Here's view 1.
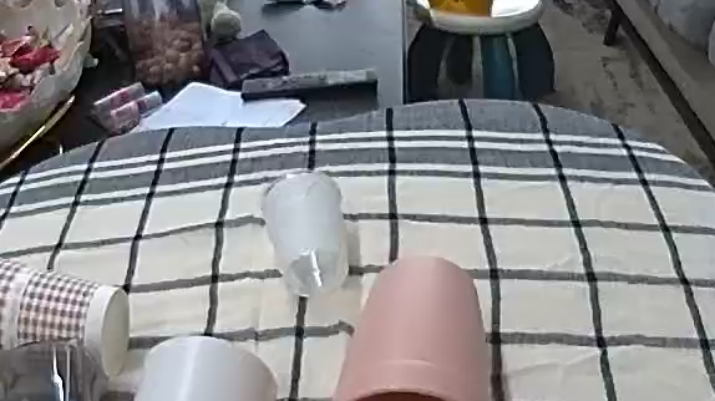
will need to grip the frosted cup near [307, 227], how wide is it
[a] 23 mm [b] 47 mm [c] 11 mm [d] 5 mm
[b] 47 mm
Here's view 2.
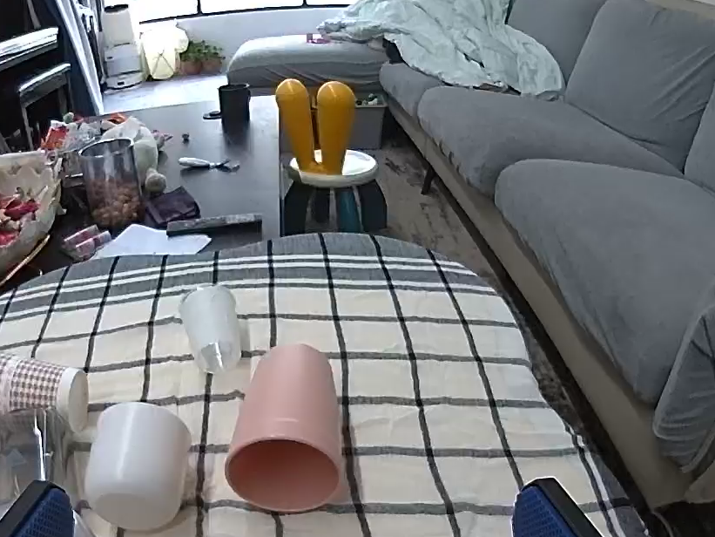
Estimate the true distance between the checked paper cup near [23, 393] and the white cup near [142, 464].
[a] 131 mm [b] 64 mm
[a] 131 mm
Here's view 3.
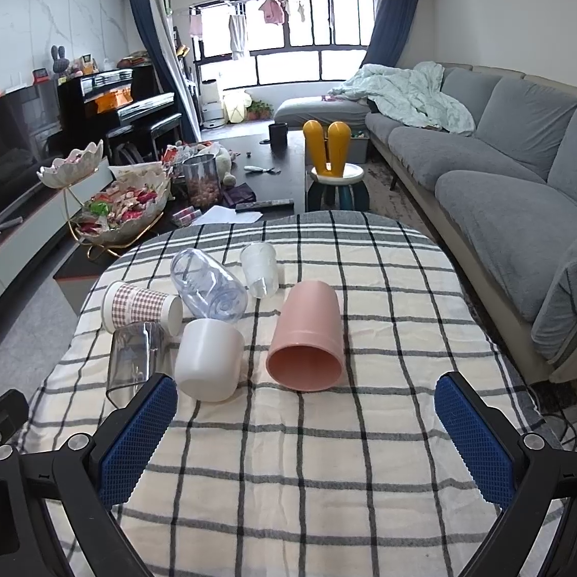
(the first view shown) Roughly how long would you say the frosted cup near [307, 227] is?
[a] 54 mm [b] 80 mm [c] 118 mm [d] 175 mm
[b] 80 mm
